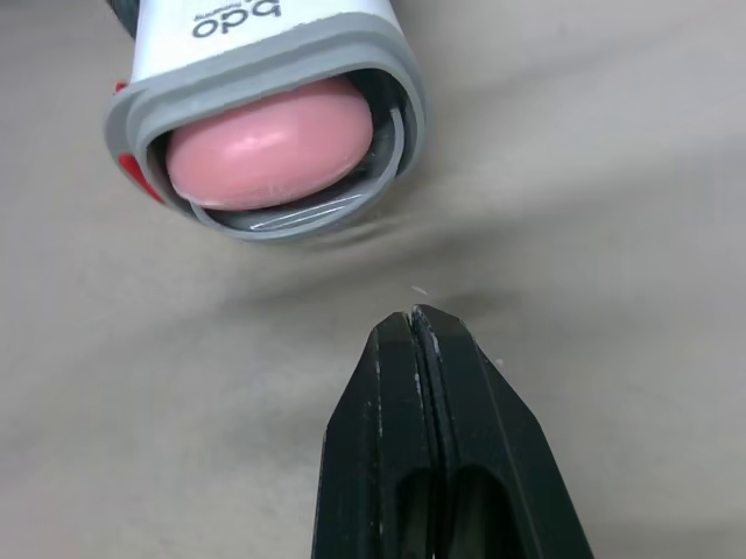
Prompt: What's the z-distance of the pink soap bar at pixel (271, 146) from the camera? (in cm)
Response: 9.8 cm

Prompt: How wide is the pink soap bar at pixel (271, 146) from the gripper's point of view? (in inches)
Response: 0.9 in

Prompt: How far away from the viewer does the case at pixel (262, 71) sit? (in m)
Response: 0.096 m

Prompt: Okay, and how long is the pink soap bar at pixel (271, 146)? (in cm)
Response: 4.8 cm

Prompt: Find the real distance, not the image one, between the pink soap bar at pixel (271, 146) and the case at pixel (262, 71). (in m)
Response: 0.015 m

